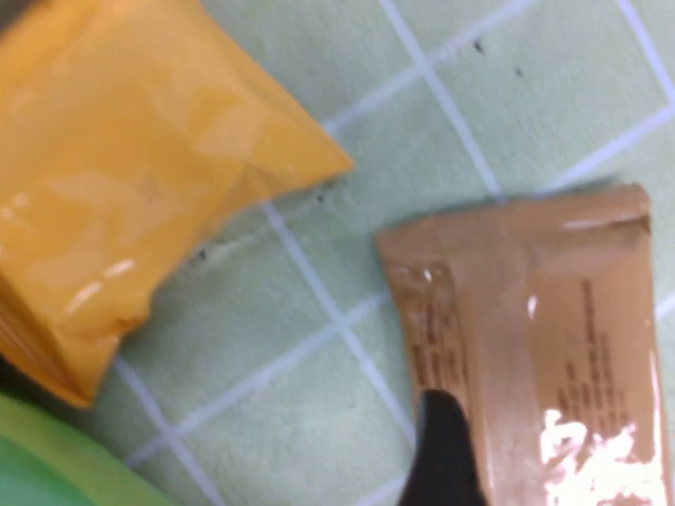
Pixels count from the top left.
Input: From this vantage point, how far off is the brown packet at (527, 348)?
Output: 14.3 centimetres
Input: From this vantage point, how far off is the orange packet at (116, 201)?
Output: 12.3 centimetres
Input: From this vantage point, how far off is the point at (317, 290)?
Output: 15.3 centimetres
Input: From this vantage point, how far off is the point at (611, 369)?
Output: 14.2 centimetres
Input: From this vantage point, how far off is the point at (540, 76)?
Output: 15.5 centimetres
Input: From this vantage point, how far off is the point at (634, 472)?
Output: 14.3 centimetres
